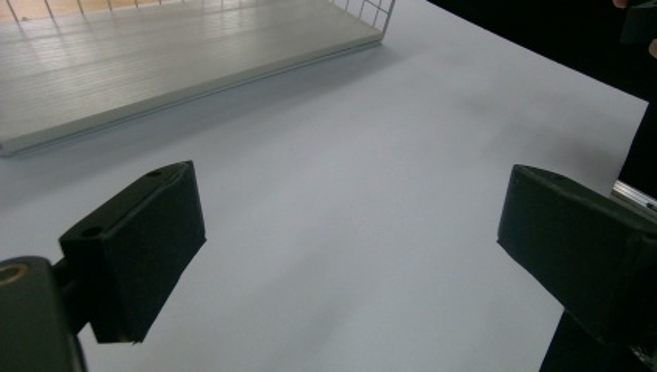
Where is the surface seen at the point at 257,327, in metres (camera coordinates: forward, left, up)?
(0.173, 0.036, -0.073)

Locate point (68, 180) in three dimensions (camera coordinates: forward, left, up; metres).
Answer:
(0.211, 0.165, 0.004)

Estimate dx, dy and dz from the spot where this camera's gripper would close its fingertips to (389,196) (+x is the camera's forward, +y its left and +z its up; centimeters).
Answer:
(14.4, -3.6, -0.5)

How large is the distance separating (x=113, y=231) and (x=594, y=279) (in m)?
0.097

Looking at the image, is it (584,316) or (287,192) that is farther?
(287,192)

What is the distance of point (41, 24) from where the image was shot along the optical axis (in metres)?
0.297

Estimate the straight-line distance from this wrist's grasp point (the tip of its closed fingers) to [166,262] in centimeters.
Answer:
6.0

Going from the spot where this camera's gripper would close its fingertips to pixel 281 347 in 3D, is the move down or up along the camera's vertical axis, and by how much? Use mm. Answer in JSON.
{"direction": "down", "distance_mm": 79}

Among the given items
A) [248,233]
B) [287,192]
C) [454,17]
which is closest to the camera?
[248,233]

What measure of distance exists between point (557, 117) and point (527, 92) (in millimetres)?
51

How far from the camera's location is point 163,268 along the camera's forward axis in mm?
78

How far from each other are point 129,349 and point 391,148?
0.232m

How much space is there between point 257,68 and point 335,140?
106 millimetres

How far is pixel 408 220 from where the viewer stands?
243 mm

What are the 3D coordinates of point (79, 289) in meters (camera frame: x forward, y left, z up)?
(0.062, 0.046, -0.019)

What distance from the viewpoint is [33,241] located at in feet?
0.596

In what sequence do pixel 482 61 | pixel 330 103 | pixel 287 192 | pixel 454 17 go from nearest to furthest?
pixel 287 192 → pixel 330 103 → pixel 482 61 → pixel 454 17

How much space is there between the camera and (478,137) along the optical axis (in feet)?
1.099

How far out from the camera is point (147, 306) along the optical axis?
0.236 ft

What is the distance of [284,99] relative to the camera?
315 millimetres

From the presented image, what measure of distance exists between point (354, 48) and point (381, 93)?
0.087m

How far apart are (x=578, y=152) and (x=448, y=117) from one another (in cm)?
14.2

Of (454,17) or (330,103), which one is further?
(454,17)

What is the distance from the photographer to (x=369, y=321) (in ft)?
0.611

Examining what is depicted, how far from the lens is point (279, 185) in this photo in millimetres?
242

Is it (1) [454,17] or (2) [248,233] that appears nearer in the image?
(2) [248,233]

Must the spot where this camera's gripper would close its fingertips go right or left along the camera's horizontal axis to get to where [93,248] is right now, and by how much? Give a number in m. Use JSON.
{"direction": "left", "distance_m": 0.052}
